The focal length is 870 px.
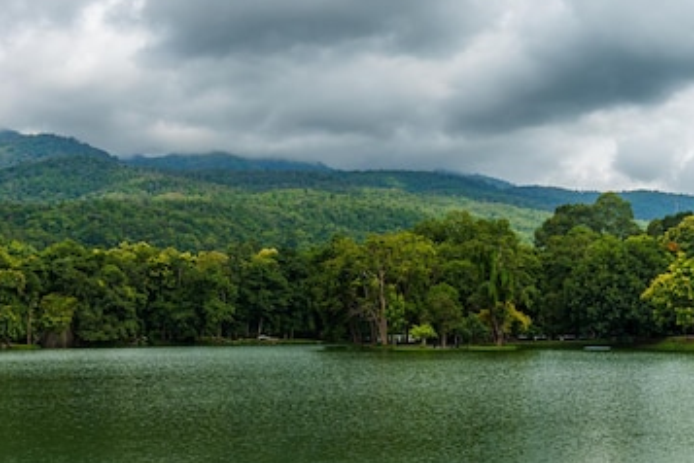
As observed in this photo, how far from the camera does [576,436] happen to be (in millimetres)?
30983

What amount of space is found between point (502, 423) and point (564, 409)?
533cm

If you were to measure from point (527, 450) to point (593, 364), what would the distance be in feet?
133

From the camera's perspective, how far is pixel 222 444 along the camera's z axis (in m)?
29.8

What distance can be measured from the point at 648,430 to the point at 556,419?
4.01 meters

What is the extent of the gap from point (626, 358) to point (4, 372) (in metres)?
49.5

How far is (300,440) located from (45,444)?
29.1 ft

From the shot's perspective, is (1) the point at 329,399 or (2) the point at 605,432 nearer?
(2) the point at 605,432

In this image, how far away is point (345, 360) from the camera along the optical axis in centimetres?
7673

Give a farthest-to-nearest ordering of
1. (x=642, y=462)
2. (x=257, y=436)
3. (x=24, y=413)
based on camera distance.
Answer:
(x=24, y=413)
(x=257, y=436)
(x=642, y=462)

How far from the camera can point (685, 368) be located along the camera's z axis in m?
61.2

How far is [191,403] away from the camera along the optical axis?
42401 mm

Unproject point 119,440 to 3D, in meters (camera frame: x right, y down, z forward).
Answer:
(-8.14, 7.46, 30.86)

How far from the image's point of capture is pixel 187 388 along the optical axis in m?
50.5

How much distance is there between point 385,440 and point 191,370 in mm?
37178

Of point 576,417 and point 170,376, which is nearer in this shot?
point 576,417

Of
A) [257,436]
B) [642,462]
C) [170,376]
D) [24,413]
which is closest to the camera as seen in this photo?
[642,462]

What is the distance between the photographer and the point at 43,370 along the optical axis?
65.9 metres

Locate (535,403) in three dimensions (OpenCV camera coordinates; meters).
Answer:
(8.55, 7.85, 41.04)

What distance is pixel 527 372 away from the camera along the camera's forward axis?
5996 cm

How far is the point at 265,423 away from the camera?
35.0 m

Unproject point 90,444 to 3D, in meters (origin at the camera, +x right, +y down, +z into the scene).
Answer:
(-8.93, 7.40, 29.97)

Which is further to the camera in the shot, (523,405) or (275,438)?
(523,405)
